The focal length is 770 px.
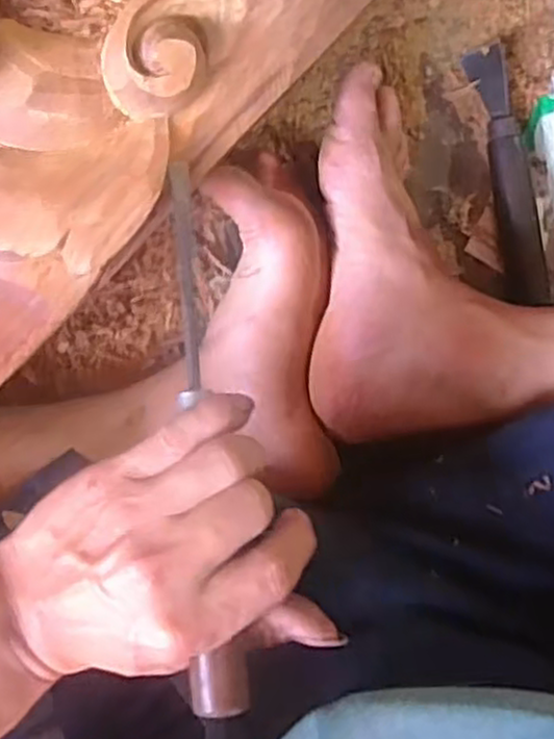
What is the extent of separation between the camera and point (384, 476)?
1.482ft

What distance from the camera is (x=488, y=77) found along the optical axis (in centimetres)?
50.9

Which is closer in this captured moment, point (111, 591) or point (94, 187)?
point (111, 591)

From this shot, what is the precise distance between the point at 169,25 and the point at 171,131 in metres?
0.048

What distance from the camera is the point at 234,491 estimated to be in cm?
29.6

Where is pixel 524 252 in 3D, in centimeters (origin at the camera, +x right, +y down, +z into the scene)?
(16.7, -8.1, 52.5)

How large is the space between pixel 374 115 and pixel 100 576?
297 millimetres

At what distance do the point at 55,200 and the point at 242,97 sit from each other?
0.322 ft

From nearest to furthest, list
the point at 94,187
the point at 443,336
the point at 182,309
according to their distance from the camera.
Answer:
the point at 94,187 < the point at 443,336 < the point at 182,309

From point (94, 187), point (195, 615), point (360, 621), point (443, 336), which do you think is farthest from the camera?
point (443, 336)

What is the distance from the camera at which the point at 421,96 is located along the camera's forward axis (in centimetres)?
51.5

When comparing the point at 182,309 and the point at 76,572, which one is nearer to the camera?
the point at 76,572

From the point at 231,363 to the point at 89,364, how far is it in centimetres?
9.9

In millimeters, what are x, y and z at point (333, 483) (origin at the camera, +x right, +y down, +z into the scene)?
(32, 64, 466)

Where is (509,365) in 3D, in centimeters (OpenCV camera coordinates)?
(12.7, -0.4, 43.3)

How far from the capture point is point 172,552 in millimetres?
287

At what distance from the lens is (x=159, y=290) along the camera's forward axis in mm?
491

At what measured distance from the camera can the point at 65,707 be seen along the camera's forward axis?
359mm

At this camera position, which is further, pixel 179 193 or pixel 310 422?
pixel 310 422

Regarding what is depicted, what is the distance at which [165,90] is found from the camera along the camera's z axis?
30.6 cm

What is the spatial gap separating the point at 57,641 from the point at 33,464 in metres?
0.134

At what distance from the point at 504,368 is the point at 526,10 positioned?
0.894 ft

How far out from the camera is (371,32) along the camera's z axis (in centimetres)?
50.3
